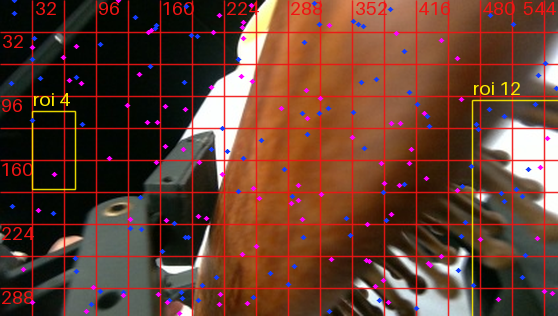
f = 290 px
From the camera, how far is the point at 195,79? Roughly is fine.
Estimated at 125 cm.
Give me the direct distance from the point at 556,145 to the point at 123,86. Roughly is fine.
I'd say 121 cm.
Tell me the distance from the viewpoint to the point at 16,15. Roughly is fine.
Around 88 cm.
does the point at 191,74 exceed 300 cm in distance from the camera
no
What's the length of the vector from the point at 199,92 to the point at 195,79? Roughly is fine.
Roughly 6 cm.
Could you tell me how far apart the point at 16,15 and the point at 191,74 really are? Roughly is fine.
Around 56 cm.
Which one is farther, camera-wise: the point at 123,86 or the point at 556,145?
That's the point at 123,86.
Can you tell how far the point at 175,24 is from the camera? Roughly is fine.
Roughly 119 cm.
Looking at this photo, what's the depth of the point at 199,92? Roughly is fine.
126 cm from the camera.
